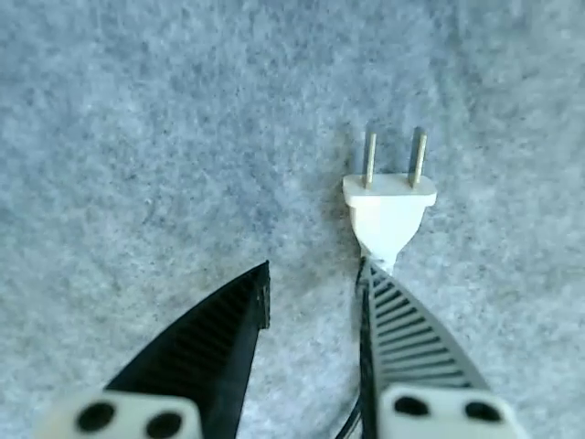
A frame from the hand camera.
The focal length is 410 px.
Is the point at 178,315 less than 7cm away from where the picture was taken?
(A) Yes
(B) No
(B)
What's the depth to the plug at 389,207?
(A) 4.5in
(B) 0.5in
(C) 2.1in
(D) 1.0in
(A)
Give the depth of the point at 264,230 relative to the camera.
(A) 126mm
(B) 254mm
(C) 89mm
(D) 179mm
(A)
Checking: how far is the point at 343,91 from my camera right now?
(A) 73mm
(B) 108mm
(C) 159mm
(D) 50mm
(B)
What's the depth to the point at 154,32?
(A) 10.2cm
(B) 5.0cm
(A)
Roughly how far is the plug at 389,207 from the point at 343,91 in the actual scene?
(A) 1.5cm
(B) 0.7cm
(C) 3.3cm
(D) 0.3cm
(C)
